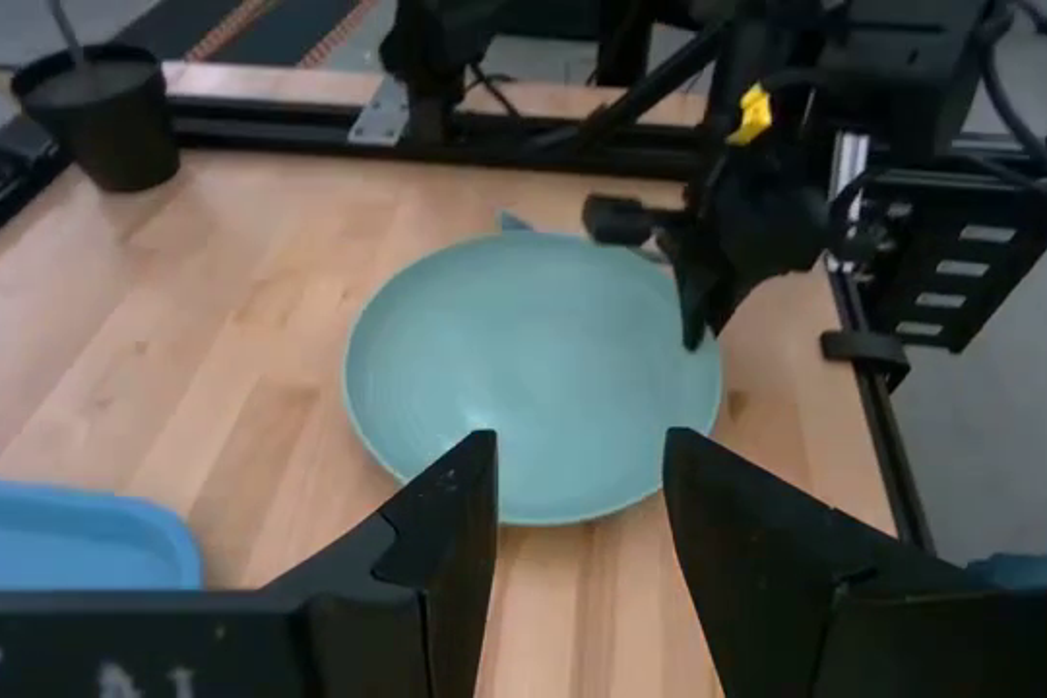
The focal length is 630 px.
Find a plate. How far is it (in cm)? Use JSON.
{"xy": [514, 340], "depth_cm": 45.7}
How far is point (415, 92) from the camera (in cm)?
57.5
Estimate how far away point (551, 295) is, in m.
0.47
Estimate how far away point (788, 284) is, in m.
0.50
